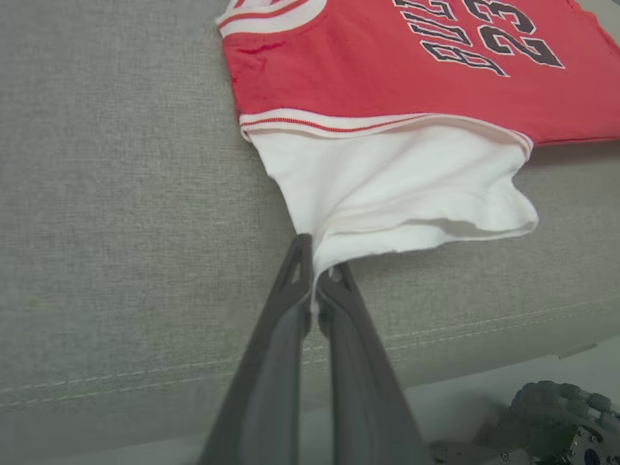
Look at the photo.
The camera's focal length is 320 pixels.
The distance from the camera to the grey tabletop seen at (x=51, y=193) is 5.9 in.
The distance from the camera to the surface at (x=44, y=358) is 5.1 in.
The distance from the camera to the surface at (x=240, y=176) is 6.9 in.
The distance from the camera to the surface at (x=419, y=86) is 8.1 in.
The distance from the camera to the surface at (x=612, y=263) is 9.3 in.
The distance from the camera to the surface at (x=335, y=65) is 7.8 in.
